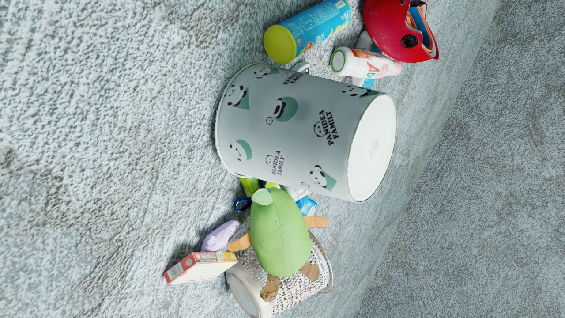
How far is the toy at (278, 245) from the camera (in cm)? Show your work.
Edges: (277, 188), (265, 301)
True span ≈ 24.4 cm
Apparent span = √((277 − 265)² + (301 − 188)²) = 114 px
Focal length ≈ 410 px
Distance = focal length × true span ÷ apparent span = 410 × 24.4 ÷ 114 = 87.8 cm
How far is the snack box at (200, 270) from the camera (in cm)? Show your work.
Edges: (165, 271), (237, 262)
True span ≈ 14.8 cm
Apparent span = √((237 − 165)² + (271 − 262)²) = 73 px
Distance = focal length × true span ÷ apparent span = 410 × 14.8 ÷ 73 = 83.1 cm
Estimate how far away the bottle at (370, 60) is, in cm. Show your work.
Edges: (330, 59), (401, 70)
True span ≈ 17.8 cm
Apparent span = √((401 − 330)² + (70 − 59)²) = 72 px
Distance = focal length × true span ÷ apparent span = 410 × 17.8 ÷ 72 = 101.4 cm
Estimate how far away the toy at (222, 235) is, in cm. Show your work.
Edges: (200, 251), (239, 223)
True span ≈ 10.1 cm
Apparent span = √((239 − 200)² + (251 − 223)²) = 48 px
Distance = focal length × true span ÷ apparent span = 410 × 10.1 ÷ 48 = 86.3 cm
